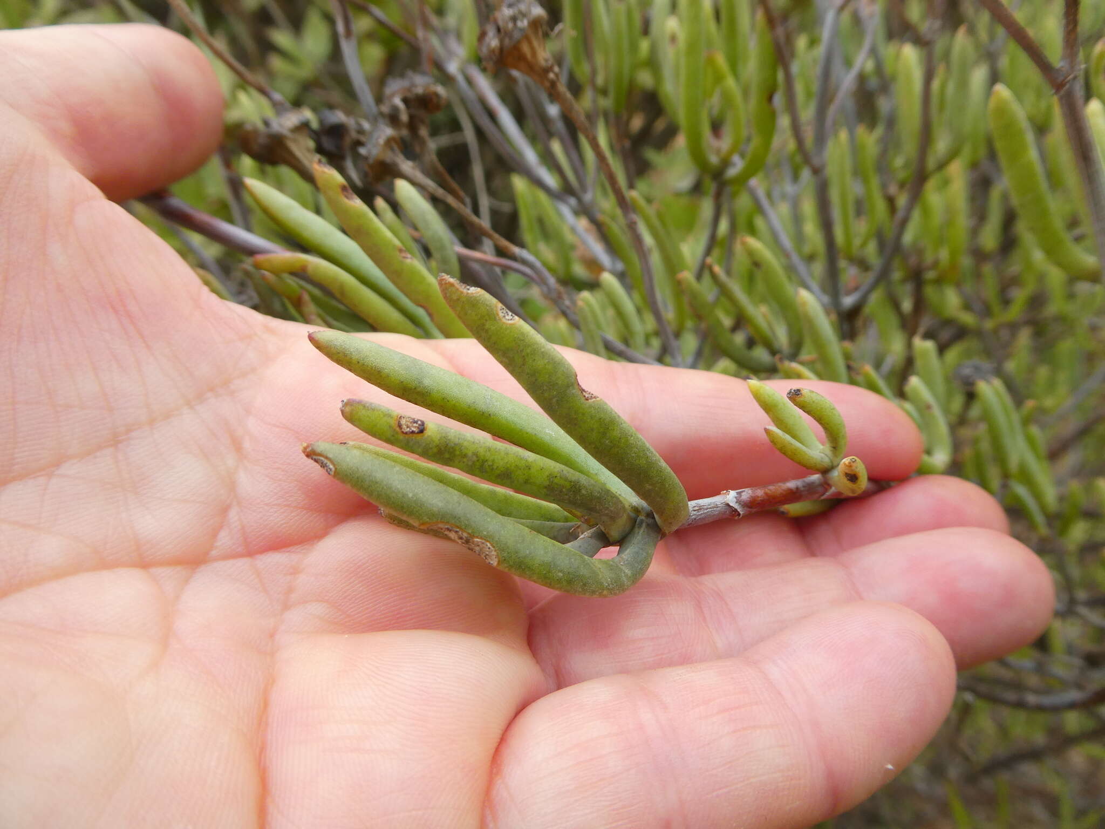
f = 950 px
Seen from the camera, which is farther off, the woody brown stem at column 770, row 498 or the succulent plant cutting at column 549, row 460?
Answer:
The more distant is the woody brown stem.
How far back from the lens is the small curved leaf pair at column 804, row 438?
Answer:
Depth: 14.7 cm.
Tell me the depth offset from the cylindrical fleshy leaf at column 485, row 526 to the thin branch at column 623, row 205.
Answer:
Close to 4.8 cm.
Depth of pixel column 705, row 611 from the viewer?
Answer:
That's 15.7 cm.
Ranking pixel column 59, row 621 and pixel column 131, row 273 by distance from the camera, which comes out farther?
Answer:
My answer is pixel column 131, row 273.
